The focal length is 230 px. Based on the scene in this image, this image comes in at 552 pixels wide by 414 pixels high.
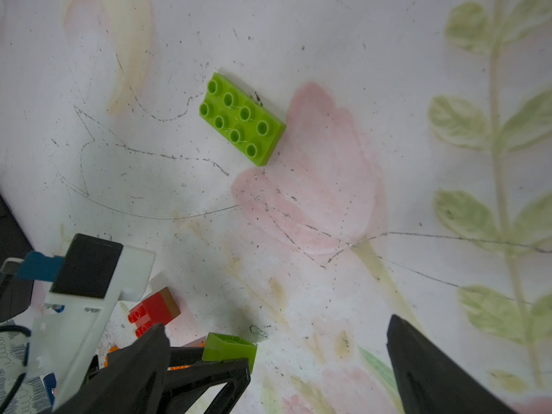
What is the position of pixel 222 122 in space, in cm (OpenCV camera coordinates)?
(-3.9, -5.7, 16.7)

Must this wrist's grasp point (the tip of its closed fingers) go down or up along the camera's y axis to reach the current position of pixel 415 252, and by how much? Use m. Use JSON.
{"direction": "up", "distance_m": 0.025}

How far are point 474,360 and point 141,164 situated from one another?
0.965 ft

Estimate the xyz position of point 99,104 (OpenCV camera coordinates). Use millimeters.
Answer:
(-192, -104, 250)

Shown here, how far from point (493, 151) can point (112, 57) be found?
308 millimetres

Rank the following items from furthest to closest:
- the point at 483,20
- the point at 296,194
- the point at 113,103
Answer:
the point at 113,103 → the point at 296,194 → the point at 483,20

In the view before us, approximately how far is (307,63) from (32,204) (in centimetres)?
50.7

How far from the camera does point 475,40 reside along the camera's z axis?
105 millimetres

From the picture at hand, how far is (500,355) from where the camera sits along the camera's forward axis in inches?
4.92

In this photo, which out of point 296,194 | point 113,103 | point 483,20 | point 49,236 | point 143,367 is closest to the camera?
point 143,367

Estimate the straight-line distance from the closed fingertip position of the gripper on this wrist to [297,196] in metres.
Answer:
0.087

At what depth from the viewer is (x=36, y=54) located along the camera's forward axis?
291 mm

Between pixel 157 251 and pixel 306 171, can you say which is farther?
pixel 157 251

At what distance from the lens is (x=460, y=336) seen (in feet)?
0.434

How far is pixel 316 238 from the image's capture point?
6.36 inches

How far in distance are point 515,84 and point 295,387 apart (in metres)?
0.234

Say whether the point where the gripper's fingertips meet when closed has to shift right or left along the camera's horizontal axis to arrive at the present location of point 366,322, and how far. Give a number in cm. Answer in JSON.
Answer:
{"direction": "right", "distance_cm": 6.0}

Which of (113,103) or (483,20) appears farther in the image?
(113,103)

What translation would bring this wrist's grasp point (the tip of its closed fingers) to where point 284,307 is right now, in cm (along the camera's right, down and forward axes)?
(0.6, 2.6, 9.1)

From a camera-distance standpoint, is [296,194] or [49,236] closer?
[296,194]

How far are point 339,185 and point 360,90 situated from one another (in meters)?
0.052

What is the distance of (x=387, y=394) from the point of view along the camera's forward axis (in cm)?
16.0

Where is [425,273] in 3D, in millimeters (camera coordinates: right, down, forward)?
(86, 35, 134)

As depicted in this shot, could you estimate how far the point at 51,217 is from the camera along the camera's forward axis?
365 millimetres

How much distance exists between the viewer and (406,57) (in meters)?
0.118

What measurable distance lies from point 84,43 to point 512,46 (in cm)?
35.0

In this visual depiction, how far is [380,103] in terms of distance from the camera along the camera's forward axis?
127mm
